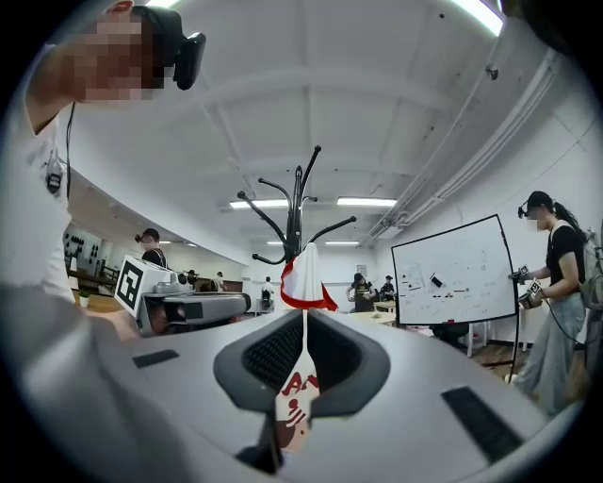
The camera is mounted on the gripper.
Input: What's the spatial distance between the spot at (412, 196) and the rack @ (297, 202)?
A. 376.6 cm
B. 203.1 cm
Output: A
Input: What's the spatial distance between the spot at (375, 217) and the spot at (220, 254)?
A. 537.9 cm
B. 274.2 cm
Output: A
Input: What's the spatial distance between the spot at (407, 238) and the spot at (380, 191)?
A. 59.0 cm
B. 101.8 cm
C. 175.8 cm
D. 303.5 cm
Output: C
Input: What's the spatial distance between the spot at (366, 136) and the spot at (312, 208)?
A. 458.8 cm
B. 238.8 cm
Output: B
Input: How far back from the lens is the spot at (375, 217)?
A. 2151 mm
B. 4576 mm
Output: B
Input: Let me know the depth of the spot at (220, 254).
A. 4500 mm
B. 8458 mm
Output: A
